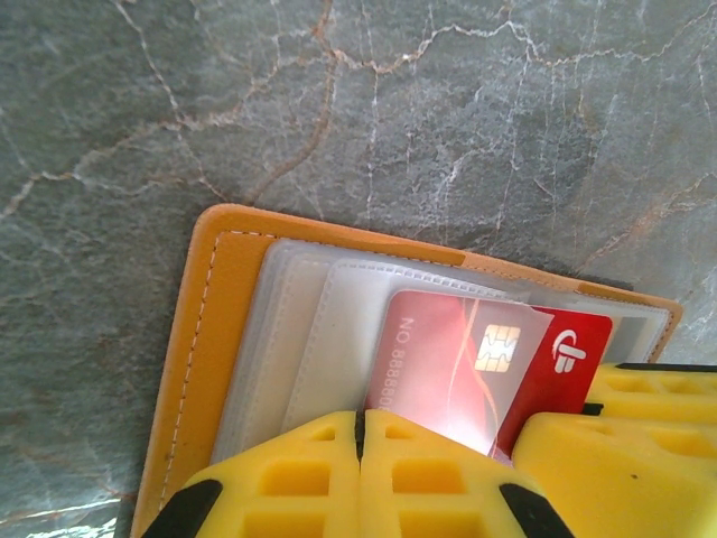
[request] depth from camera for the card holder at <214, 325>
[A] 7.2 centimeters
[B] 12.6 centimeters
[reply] [A] 7.2 centimeters
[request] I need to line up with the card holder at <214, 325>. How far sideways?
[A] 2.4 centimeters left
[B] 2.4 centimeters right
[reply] [A] 2.4 centimeters left
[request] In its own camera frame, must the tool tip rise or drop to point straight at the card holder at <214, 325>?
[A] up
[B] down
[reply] [A] up
